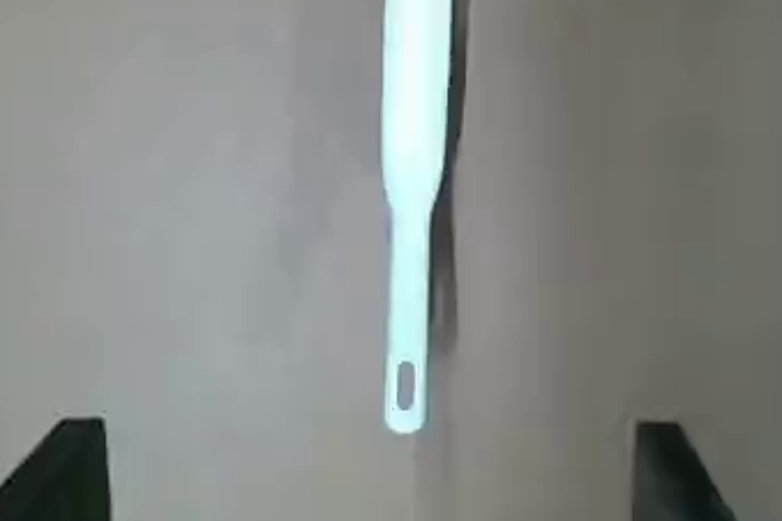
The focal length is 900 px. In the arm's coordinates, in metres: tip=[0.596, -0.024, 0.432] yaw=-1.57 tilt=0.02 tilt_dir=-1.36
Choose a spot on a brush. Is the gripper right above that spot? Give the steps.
Brush: at (414, 185)
Going straight down, the gripper lands at: (407, 152)
Offset right in the image ~ 0.004 m
Offset up in the image ~ -0.020 m
Image right, in the arm's axes = (cos(yaw), sin(yaw)) = (cos(-1.57), sin(-1.57)) = (0.001, -1.000)
Image up, in the arm's axes = (-sin(yaw), cos(yaw)) = (1.000, 0.001)
Move = offset right * image right + offset up * image up = 0.004 * (0.001, -1.000) + (-0.020) * (1.000, 0.001) = (-0.020, -0.004) m
Goal = tip + move = (0.596, -0.024) + (-0.020, -0.004) = (0.576, -0.028) m
Distance to move = sqrt((-0.020)**2 + (-0.004)**2) = 0.02040 m
Lined up (within 0.02 m)? 0.02040 >= 0.02, so no
